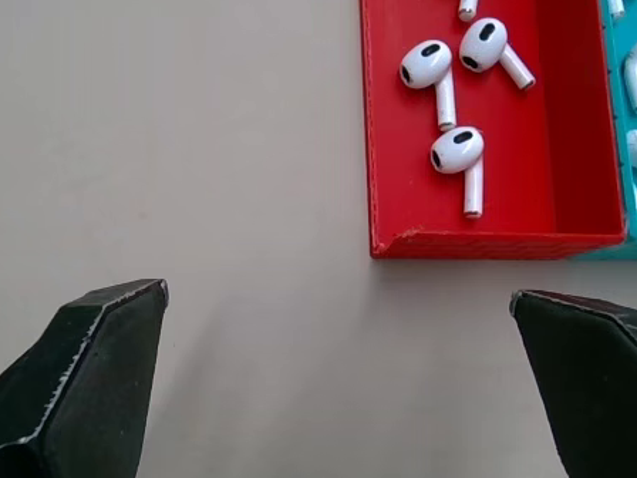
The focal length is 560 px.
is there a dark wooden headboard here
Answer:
no
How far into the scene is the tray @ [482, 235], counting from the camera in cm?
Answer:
about 16.0 centimeters
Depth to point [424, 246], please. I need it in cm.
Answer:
about 16.9 centimeters
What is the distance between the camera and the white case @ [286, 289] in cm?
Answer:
not visible
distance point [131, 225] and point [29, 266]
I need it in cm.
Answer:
about 3.1 centimeters
